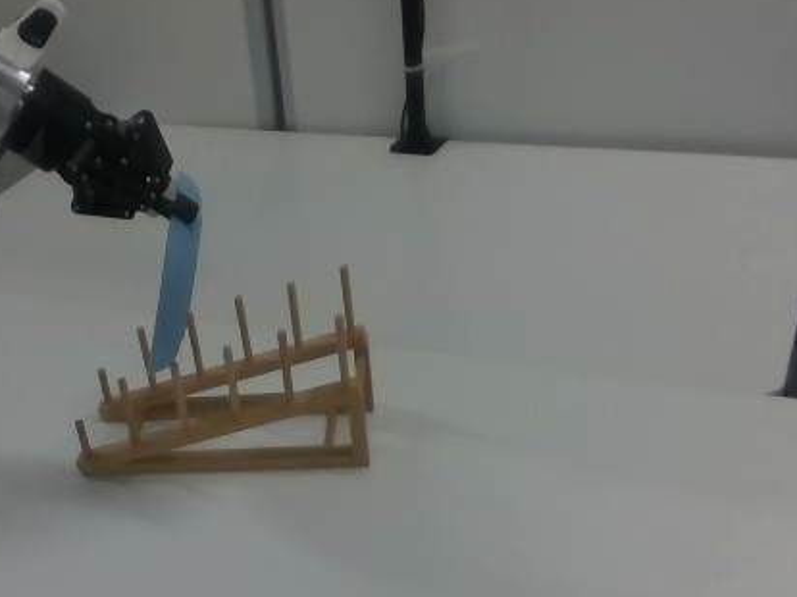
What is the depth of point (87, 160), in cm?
101.6
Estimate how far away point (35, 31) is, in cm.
95.5
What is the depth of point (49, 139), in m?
0.976
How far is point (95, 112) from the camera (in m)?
0.989
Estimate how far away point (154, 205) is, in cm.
104.2
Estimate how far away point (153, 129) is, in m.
0.996
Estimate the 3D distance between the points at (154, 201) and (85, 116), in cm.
10.1
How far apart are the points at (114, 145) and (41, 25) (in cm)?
11.3
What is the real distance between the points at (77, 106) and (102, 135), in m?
0.031
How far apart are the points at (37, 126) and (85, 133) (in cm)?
4.3
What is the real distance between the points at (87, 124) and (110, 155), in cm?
3.4
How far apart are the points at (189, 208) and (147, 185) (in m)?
0.044
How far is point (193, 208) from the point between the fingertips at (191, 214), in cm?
0.8
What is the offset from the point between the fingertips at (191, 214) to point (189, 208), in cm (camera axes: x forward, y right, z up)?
-1.5, -0.1, 0.3
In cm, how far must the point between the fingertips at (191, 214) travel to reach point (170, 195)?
3.2
